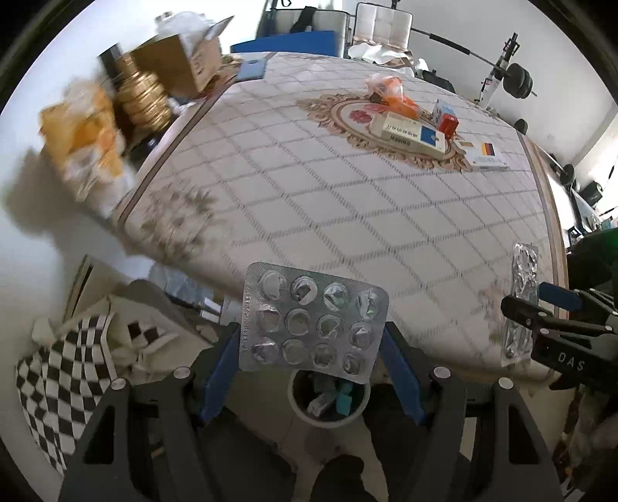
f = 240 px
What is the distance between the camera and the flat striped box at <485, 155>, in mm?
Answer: Maybe 372 mm.
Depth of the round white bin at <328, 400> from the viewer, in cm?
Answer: It's about 69.3 cm away.
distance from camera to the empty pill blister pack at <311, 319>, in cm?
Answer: It's 12.5 cm away.
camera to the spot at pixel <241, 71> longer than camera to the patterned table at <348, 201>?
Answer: Yes
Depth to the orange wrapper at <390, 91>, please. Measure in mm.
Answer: The depth is 360 mm.
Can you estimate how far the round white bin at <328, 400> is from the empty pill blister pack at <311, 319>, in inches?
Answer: They're about 28.1 in apart.
